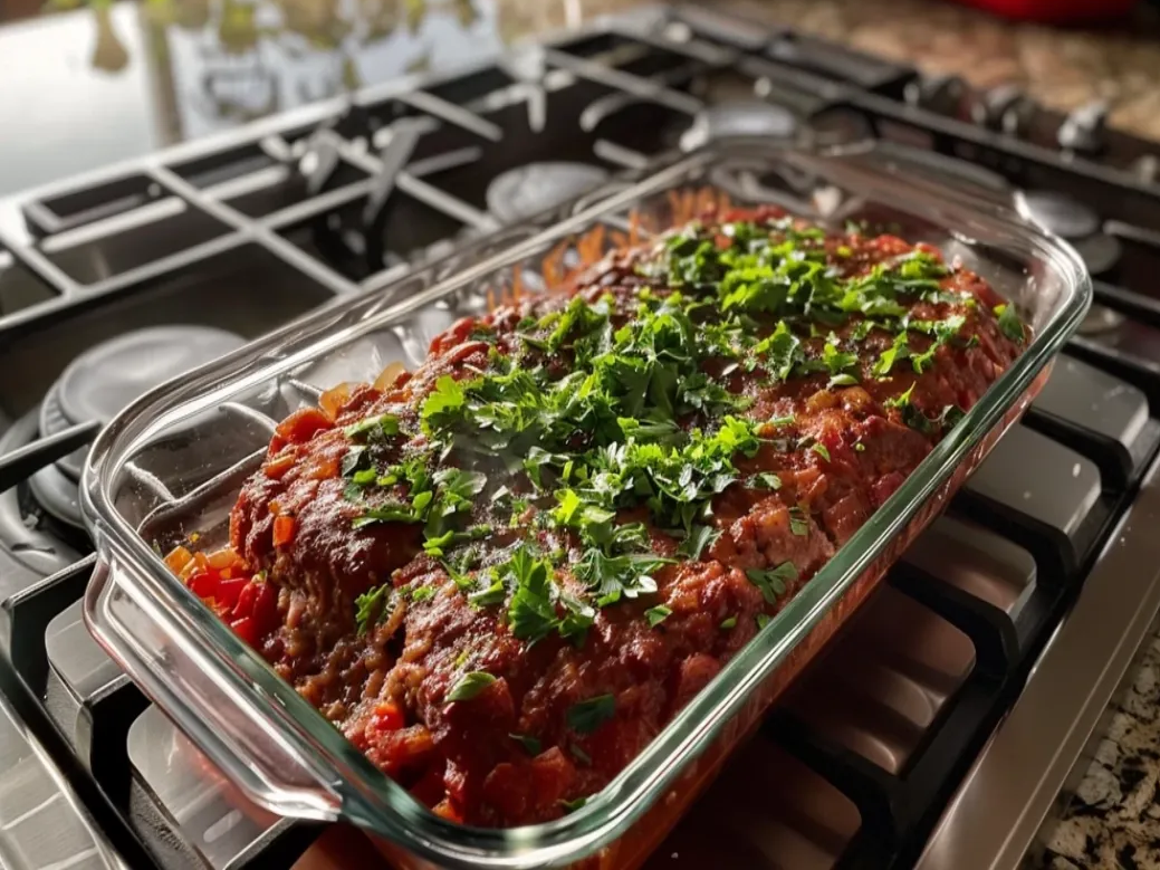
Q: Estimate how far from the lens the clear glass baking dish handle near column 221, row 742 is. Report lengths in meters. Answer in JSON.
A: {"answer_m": 0.363}
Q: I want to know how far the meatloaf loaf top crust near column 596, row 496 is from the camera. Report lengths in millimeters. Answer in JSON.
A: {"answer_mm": 406}
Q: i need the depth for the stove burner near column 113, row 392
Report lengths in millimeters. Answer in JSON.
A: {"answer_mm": 484}
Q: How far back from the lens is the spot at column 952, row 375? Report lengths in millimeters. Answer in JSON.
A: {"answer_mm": 457}
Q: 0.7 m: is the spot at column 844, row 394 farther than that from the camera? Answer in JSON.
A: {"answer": false}
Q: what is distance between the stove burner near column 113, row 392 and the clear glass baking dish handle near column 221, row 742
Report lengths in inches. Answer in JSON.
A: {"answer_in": 6.2}
